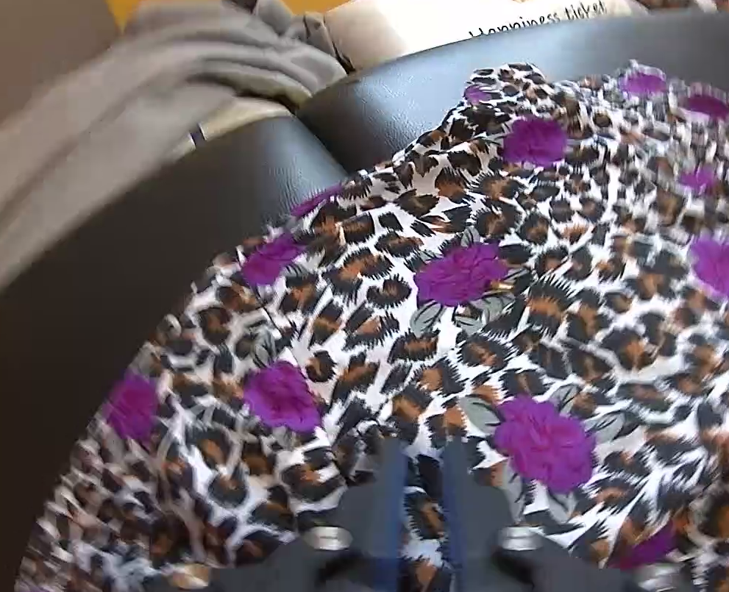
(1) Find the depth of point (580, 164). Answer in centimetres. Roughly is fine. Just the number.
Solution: 19
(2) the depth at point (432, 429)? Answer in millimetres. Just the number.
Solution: 135
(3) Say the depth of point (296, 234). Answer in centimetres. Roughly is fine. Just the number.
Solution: 19
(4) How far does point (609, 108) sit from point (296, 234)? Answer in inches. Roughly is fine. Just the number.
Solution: 7
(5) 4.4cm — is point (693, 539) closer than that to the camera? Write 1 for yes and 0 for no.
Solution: 0
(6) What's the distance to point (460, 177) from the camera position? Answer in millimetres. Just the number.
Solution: 197
